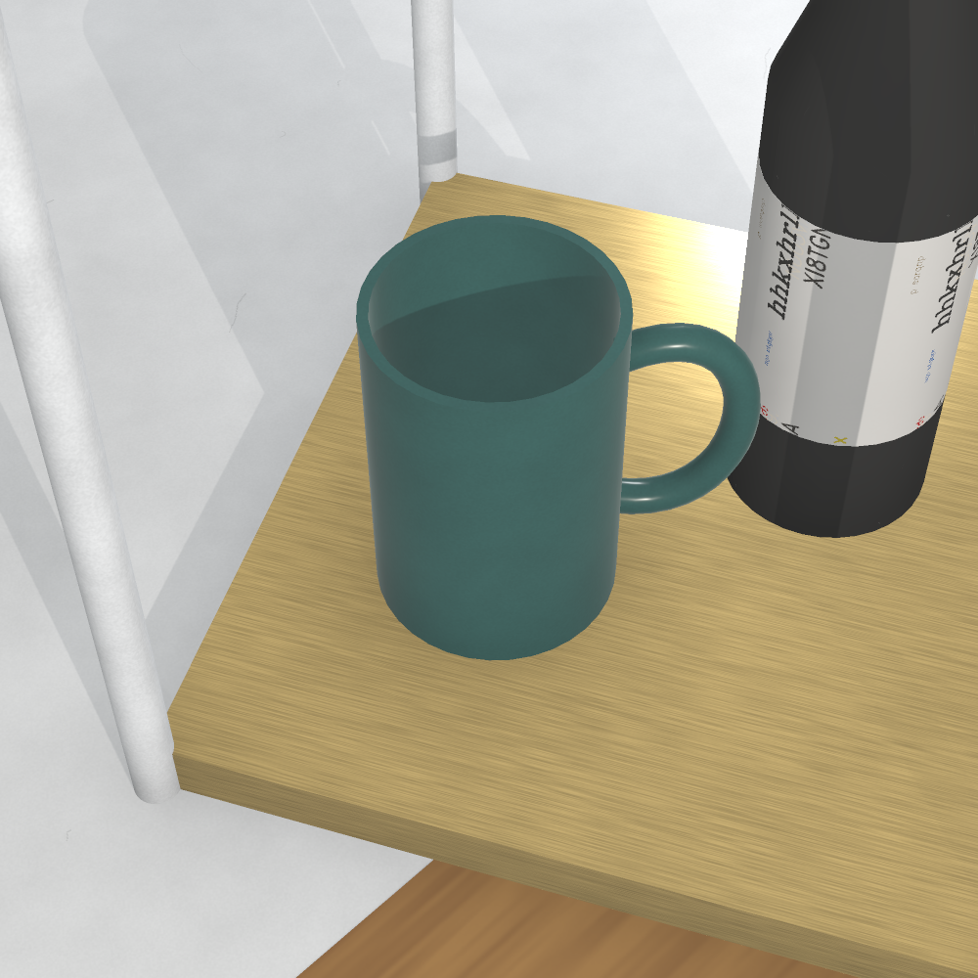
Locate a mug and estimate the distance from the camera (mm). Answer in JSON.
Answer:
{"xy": [525, 473], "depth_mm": 489}

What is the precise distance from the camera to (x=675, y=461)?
1.948 ft

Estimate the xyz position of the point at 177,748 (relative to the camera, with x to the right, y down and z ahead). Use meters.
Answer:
(-0.083, 0.069, 0.531)

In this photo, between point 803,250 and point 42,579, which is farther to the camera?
point 42,579

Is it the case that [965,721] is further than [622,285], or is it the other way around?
[965,721]

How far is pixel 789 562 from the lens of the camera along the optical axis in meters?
0.569

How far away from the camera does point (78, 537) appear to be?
452mm

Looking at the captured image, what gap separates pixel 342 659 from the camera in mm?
549

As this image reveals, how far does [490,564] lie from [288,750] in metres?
0.074

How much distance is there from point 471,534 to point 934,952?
153 mm

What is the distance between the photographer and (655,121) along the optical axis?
0.720 metres

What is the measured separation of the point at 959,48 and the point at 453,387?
170 millimetres

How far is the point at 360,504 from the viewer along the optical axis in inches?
23.00

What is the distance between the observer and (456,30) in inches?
29.73

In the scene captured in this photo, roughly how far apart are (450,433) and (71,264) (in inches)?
9.61

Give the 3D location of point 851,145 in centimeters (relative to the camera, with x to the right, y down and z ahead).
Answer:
(8.5, -8.0, 46.9)

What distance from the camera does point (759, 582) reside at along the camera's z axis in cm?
56.5
